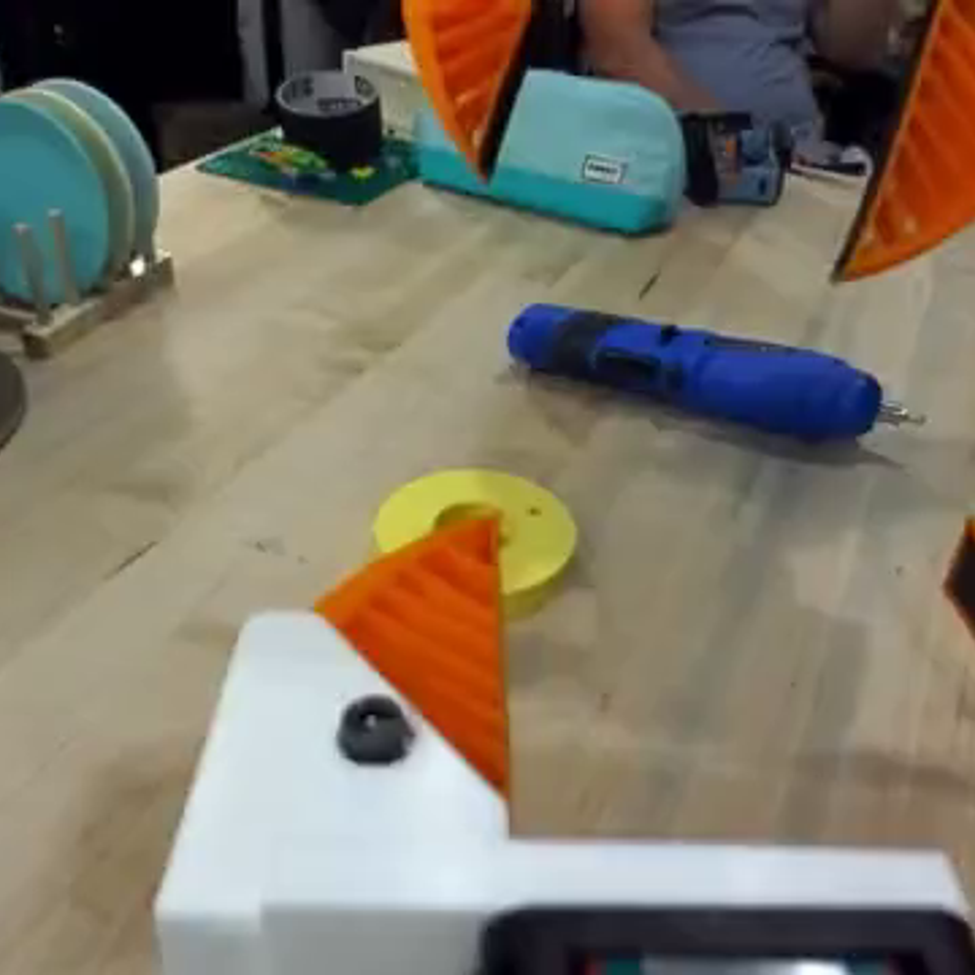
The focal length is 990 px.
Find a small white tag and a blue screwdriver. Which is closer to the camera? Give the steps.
Small white tag: pixel (602, 171), depth ≈ 74.8 cm
Blue screwdriver: pixel (770, 388), depth ≈ 51.4 cm
Depths: 51.4 < 74.8
Closer to the camera: blue screwdriver
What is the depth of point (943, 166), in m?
0.23
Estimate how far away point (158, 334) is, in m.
0.59
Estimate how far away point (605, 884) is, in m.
0.10
